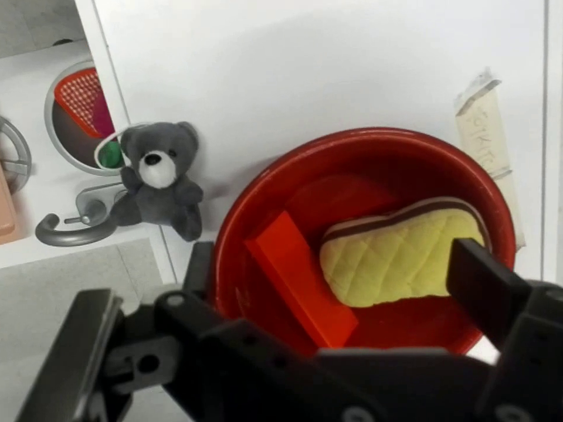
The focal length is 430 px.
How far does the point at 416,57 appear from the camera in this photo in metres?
0.248

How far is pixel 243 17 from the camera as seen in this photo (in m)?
0.233

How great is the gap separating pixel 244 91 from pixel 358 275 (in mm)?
121

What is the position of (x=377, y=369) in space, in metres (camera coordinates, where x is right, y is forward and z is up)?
(0.020, 0.093, -0.034)

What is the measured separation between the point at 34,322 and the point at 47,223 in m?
0.930

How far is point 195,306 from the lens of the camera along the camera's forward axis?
0.111m

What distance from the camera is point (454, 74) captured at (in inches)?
9.95

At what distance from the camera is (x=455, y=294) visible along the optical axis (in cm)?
16.1

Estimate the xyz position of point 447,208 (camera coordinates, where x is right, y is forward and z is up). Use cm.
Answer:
(8.4, 22.4, 0.1)

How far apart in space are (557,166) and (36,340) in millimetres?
1456

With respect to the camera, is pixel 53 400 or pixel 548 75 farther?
pixel 548 75

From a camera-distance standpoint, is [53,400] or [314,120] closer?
[53,400]

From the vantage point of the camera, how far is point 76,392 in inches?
3.15

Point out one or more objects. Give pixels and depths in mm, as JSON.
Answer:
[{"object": "red bowl", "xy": [338, 153], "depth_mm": 228}, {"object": "grey bear", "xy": [159, 176], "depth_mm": 215}, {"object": "shelf", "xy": [327, 65], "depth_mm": 245}, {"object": "taped label", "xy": [486, 140], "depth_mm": 267}, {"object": "orange-red block", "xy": [301, 281], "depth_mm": 251}, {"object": "yellow plushy", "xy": [398, 258], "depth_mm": 226}]

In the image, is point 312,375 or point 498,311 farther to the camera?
point 498,311

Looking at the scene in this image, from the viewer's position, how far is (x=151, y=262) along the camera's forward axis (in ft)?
4.076

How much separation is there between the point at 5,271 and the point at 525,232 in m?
1.358

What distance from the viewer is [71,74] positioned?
1.934 feet
